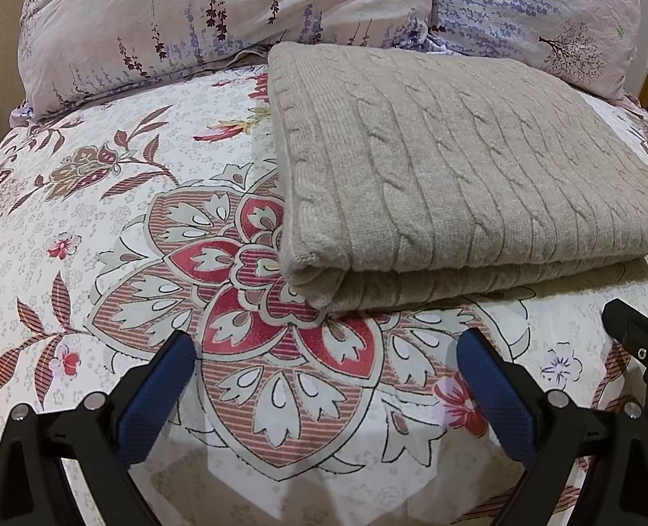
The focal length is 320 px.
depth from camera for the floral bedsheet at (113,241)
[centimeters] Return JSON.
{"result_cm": 14.7}
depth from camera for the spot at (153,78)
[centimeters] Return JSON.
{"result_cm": 27.0}
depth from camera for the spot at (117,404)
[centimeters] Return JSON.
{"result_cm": 6.5}
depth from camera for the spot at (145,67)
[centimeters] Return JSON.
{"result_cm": 24.9}
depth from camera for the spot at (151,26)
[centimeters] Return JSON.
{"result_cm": 20.9}
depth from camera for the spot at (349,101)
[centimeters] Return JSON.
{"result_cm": 11.5}
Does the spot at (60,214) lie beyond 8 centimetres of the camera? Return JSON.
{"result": true}
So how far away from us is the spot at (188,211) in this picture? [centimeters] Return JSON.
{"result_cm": 15.7}
